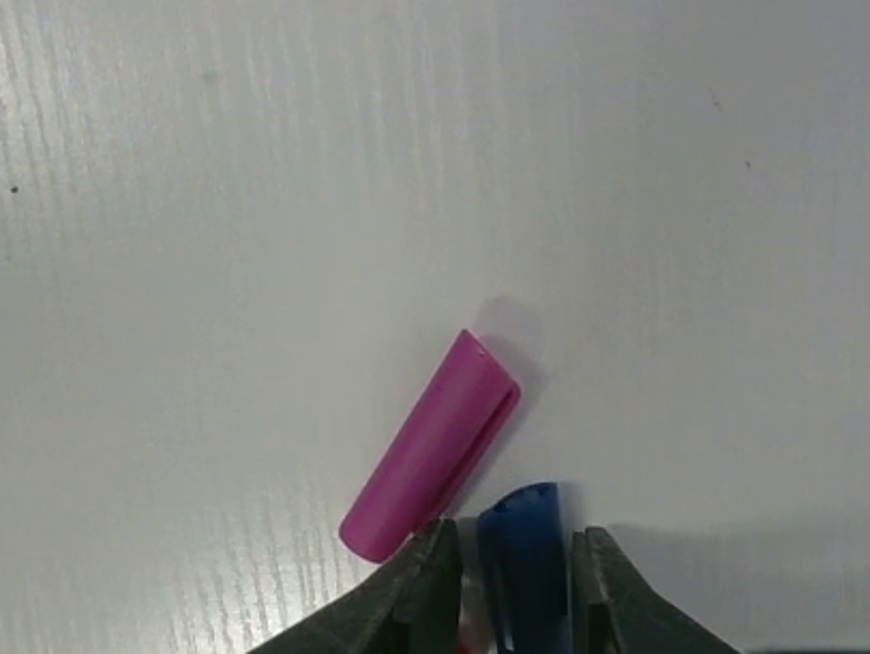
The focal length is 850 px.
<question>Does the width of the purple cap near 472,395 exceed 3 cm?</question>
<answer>No</answer>
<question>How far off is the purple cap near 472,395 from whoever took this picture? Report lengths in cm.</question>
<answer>13.8 cm or so.</answer>
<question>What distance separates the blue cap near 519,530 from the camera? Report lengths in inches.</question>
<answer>Roughly 5.7 in from the viewpoint.</answer>
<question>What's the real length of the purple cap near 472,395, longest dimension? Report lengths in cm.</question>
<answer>4.1 cm, roughly.</answer>
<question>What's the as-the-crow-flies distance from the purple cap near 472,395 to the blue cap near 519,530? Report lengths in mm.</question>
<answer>The distance is about 25 mm.</answer>
